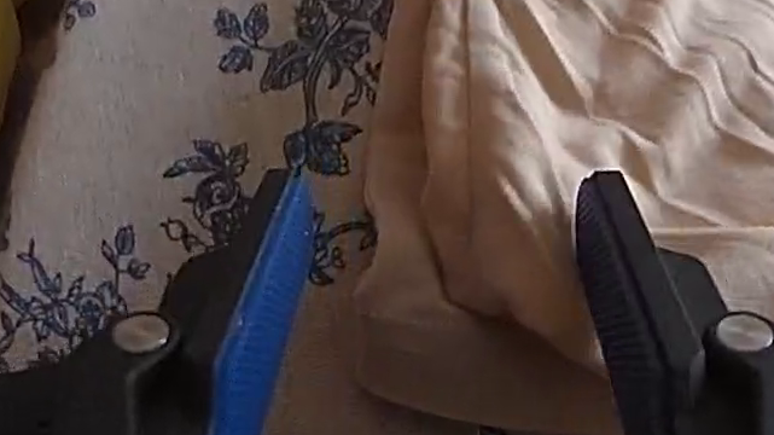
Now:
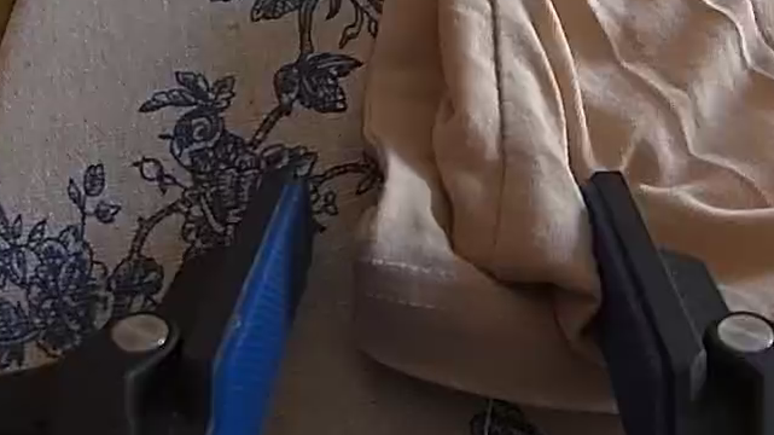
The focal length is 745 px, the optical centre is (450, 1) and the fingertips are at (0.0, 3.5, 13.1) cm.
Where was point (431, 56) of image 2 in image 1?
[417, 122]
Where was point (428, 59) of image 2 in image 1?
[415, 125]
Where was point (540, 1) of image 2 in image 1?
[518, 67]
